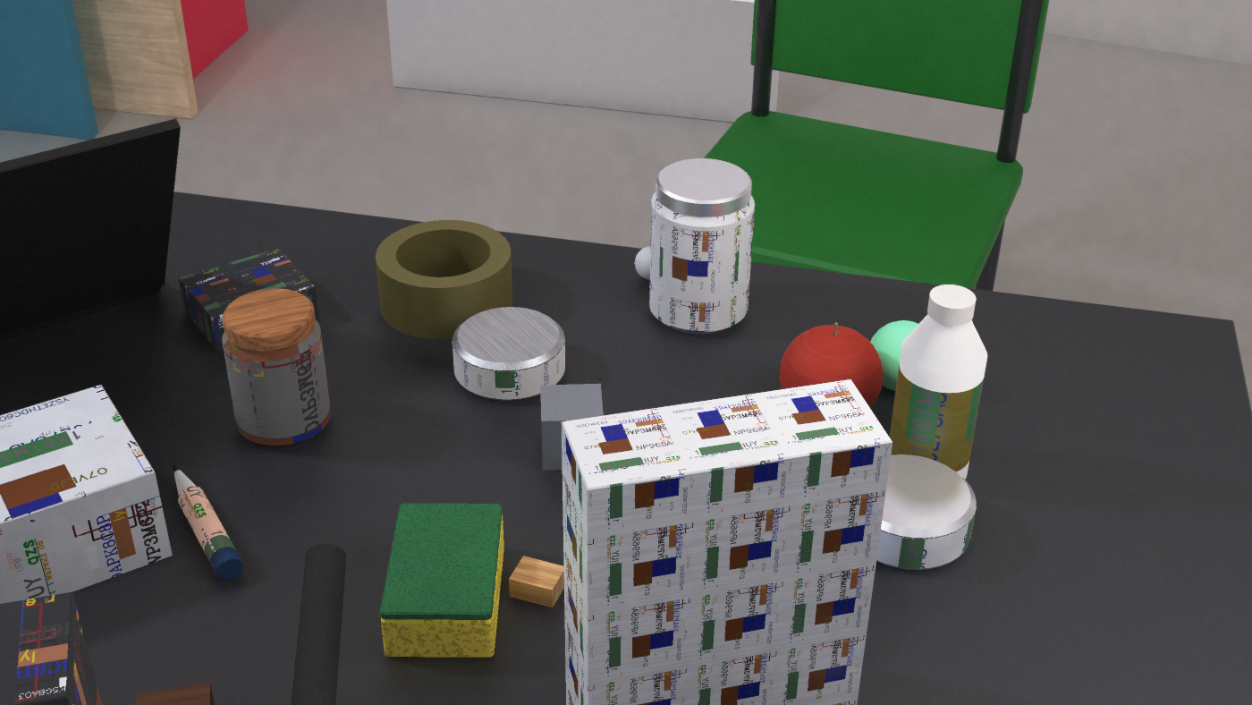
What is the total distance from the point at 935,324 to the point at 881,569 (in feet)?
0.539

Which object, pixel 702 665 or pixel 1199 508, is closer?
pixel 702 665

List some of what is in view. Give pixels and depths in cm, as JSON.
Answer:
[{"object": "block", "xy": [537, 581], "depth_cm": 94.9}, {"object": "jar", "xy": [275, 367], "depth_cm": 103.9}]

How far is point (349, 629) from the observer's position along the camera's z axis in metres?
0.934

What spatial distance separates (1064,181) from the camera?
124.32 inches

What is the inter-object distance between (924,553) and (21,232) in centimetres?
66.8

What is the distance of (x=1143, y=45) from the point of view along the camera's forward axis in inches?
147.53

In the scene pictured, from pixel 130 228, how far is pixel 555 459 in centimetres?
38.0

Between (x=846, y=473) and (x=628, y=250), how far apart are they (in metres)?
0.590

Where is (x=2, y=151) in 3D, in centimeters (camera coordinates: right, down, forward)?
(-132.6, -42.7, 322.1)

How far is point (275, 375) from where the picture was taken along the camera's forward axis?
1043 millimetres

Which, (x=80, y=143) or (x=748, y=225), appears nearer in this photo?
(x=80, y=143)

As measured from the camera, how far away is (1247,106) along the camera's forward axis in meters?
3.475

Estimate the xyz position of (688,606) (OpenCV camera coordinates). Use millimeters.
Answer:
(32, 131, 784)

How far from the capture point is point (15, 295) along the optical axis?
1.150m

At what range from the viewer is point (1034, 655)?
92.1cm

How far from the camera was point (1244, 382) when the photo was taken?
1164 mm
